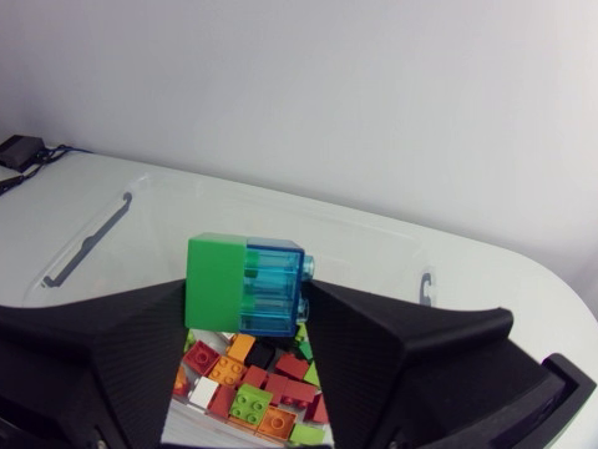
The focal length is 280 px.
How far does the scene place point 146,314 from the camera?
0.066 meters

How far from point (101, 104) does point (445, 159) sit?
2.346ft

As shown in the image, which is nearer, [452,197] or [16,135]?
[452,197]

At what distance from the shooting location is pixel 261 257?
0.362 feet

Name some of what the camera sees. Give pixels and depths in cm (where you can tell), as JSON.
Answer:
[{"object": "clear container", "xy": [91, 243]}, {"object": "green brick", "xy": [216, 284], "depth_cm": 10.4}, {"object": "clear blue brick", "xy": [278, 293]}]

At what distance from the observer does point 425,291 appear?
0.199m

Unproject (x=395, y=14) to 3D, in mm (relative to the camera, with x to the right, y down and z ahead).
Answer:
(149, -284, 298)

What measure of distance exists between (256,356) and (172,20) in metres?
0.516

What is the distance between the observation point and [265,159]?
20.15 inches

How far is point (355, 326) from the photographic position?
7.5 centimetres

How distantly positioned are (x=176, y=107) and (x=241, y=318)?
49.4 cm

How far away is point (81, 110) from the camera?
50.2 centimetres

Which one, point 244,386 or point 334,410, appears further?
point 244,386

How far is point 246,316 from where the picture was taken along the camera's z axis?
0.356 ft

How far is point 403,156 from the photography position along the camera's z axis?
1.468 feet

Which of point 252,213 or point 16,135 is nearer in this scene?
point 252,213

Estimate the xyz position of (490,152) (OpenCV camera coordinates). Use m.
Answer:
(0.335, -0.114, 0.396)

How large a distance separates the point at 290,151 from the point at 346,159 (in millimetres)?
100
